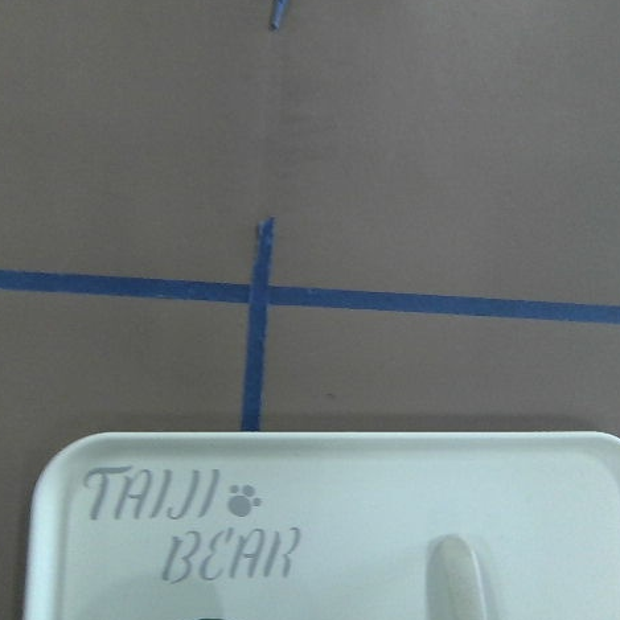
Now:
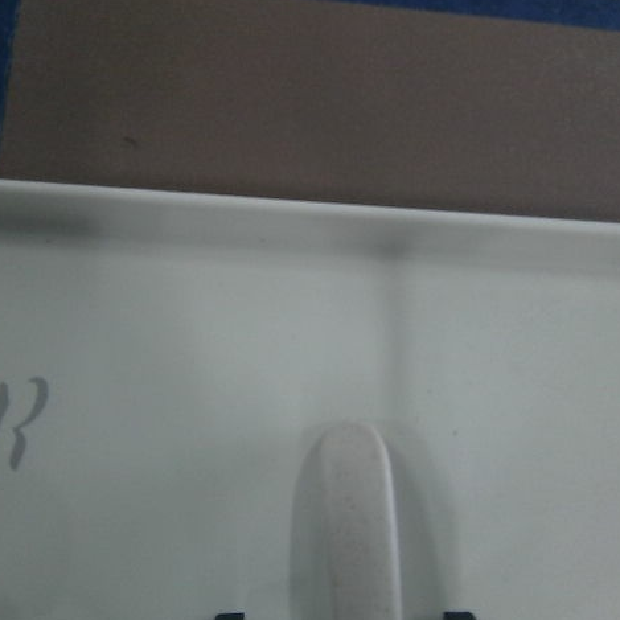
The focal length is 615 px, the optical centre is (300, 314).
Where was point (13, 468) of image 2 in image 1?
[285, 576]
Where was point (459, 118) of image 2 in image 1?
[494, 372]
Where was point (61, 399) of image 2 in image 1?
[307, 537]
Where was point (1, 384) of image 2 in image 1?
[276, 532]
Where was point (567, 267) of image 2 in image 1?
[551, 448]
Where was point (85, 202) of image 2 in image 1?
[321, 438]
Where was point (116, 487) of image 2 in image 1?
[339, 580]
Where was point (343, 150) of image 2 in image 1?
[438, 393]
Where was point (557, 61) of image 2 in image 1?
[540, 339]
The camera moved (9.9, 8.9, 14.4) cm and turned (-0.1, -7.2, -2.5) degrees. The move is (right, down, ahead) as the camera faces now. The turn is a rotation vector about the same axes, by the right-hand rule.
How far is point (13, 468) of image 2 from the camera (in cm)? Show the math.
Same point in image 1: (285, 576)
Lens distortion: small
Without the rotation = (285, 576) rotated by (0.1, 7.2, 2.5) degrees = (351, 576)
Disparity in x = 351 - 13 = 338 px
Pixels from centre = 351 - 300 = 51 px
Depth = (focal length * move right - pixels from centre * move ahead) / disparity = (615 * 9.9 - 51 * 14.4) / 338 = (6088.5 - 734.4) / 338 = 5354.1 / 338 = 15.8 cm
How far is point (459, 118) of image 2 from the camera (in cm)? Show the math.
Same point in image 1: (494, 372)
Lens distortion: small
Without the rotation = (494, 372) rotated by (0.1, 7.2, 2.5) degrees = (580, 384)
Disparity in y = 384 - 118 = 266 px
Pixels from centre = 384 - 314 = 70 px
Depth = (focal length * move down - pixels from centre * move ahead) / disparity = (615 * 8.9 - 70 * 14.4) / 266 = (5473.5 - 1008) / 266 = 4465.5 / 266 = 16.8 cm
